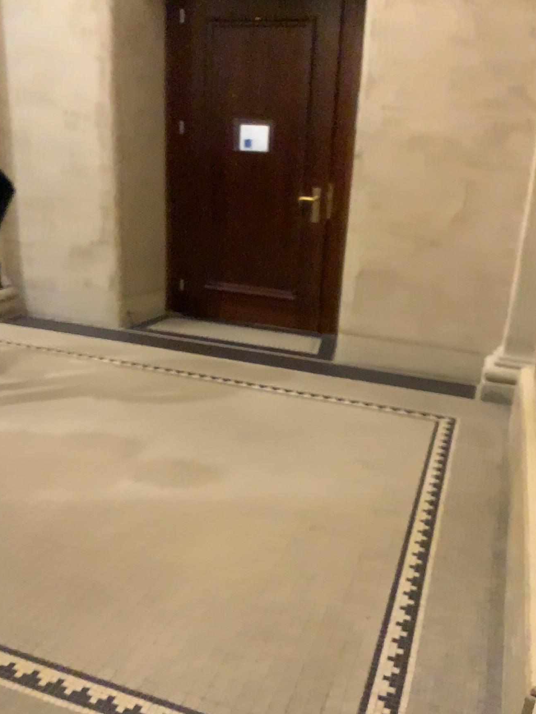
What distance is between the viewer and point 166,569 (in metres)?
2.31

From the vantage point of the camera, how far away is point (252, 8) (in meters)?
4.56

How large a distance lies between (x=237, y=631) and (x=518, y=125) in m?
3.09

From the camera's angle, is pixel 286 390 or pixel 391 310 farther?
pixel 391 310

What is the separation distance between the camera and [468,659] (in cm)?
197

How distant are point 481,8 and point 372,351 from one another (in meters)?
2.06

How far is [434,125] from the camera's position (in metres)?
3.86

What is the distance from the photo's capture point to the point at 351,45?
4.16 m

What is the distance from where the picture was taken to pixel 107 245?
15.7 feet

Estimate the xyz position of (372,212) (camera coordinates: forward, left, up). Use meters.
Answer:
(4.13, -0.65, 0.90)

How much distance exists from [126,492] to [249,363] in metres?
1.74

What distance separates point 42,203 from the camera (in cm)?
482

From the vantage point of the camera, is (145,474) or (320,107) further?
(320,107)

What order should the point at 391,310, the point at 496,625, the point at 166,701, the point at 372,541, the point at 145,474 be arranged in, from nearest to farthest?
the point at 166,701, the point at 496,625, the point at 372,541, the point at 145,474, the point at 391,310

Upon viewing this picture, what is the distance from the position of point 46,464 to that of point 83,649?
119 cm

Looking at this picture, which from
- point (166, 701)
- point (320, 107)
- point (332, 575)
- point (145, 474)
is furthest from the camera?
point (320, 107)

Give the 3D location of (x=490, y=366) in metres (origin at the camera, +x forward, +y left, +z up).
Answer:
(3.97, -1.33, -0.06)

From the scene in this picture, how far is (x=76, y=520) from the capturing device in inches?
101

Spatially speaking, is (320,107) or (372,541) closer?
(372,541)

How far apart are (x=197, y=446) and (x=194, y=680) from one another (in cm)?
147

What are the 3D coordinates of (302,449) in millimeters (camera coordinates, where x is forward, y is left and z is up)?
(3260, -167, -454)

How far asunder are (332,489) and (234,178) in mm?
2886

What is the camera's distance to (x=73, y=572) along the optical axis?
7.46 feet
